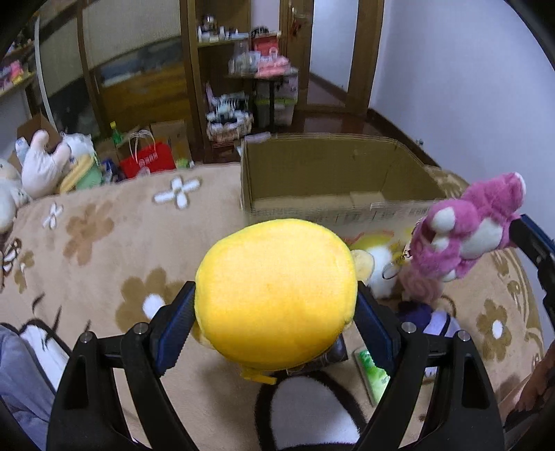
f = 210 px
the white fluffy toy at 381,274 further than 15 in from cam -> no
What's the camera's distance to the round yellow plush? Use inches. Roughly is fine. -> about 4 in
Find the open cardboard box. Give the pixel, then the depth in inches. -> 333,180, 13 in
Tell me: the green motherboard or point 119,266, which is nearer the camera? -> no green motherboard visible
The green packet at 373,374 to point 343,354, how far? Use inches. Roughly is fine. -> about 2 in
